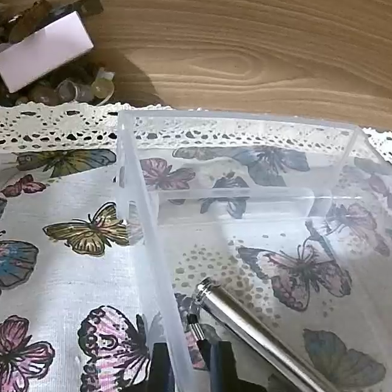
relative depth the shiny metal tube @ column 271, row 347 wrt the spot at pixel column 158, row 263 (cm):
4.3
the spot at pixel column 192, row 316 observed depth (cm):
19.1
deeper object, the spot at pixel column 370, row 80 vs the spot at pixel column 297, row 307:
spot at pixel column 370, row 80
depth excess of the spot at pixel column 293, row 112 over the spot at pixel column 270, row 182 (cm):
17.4
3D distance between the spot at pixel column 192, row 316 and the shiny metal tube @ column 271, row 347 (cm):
4.5
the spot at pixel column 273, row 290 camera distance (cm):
21.6
